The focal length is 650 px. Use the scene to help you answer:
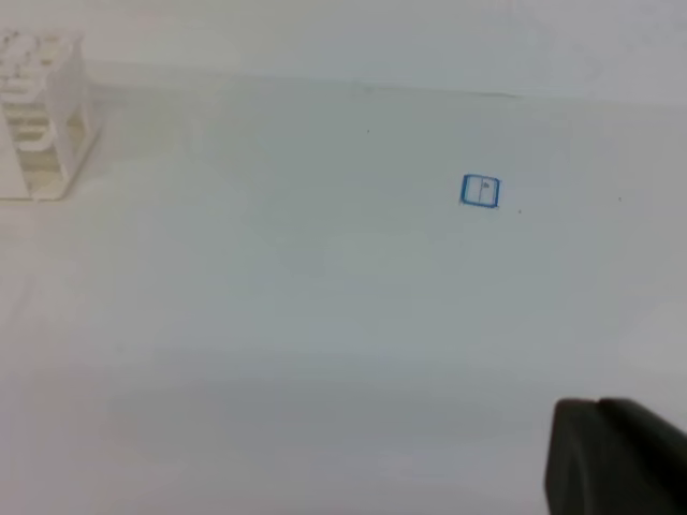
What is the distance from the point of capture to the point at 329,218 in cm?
40.0

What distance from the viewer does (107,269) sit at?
356 mm

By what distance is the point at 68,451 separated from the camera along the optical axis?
273 millimetres

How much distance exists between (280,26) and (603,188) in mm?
268

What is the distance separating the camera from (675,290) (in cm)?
37.0

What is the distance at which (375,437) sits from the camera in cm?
28.7

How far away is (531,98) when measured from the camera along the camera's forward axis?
52.5 centimetres

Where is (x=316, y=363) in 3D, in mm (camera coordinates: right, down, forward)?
(-8, 42, 316)

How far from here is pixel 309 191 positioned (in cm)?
41.8

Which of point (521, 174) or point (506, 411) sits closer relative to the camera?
point (506, 411)

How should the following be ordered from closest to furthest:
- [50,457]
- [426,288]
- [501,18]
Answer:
1. [50,457]
2. [426,288]
3. [501,18]

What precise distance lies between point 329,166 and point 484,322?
0.528 feet

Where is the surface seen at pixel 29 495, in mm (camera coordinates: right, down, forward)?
(-118, 85, 257)

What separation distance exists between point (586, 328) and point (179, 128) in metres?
0.301

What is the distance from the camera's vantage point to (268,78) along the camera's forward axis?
526 millimetres

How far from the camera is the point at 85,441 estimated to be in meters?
0.277

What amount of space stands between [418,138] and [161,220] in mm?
195

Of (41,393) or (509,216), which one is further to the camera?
(509,216)

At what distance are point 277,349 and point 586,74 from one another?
1.164 feet

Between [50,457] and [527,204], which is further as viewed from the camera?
[527,204]

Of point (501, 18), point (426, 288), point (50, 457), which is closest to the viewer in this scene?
point (50, 457)

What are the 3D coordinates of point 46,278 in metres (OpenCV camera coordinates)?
(-0.151, 0.001, 0.348)

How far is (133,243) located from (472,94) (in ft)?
0.982
